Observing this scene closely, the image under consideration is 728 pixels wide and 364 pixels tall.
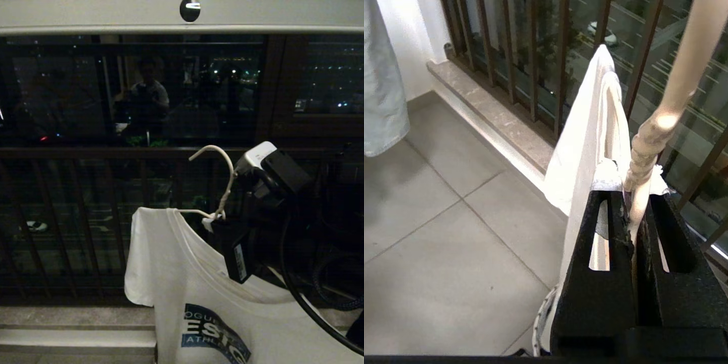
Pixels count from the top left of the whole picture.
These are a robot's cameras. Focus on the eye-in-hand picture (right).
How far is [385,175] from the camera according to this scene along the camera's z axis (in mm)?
1584

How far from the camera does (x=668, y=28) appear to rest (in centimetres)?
64.0

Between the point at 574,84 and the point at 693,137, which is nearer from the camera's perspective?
the point at 693,137

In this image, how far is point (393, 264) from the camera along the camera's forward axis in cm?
134.9

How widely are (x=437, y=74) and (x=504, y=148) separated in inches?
17.42

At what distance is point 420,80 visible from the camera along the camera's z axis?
5.391 ft

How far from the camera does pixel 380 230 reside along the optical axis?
56.42 inches

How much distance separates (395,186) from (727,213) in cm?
135.5

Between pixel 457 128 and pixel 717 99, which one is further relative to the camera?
pixel 457 128

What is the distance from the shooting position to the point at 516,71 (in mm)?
1232

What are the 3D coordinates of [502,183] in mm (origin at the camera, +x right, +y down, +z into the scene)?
(-193, 6, 1524)

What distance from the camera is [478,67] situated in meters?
1.45

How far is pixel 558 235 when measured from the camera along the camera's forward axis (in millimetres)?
1365

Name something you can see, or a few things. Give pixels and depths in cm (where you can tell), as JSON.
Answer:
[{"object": "tiled floor", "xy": [399, 227], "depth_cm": 143.6}, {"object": "laundry basket", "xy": [541, 318]}]

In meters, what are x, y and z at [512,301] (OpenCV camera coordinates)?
(-0.120, 0.441, 1.234)

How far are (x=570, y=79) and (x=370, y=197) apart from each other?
103.8cm

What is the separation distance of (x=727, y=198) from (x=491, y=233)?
0.94 metres

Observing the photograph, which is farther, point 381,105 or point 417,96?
point 417,96
